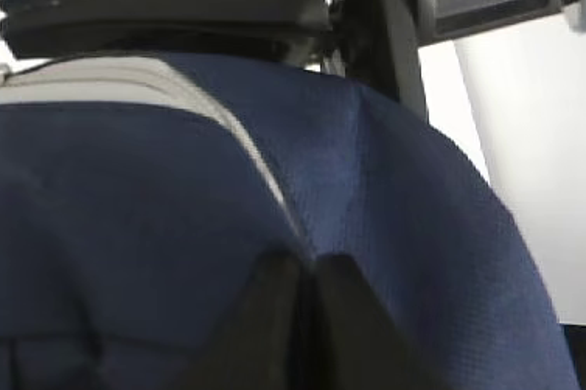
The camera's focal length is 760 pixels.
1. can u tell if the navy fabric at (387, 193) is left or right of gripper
right
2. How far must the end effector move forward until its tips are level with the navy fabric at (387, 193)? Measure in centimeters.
about 2.1 centimeters
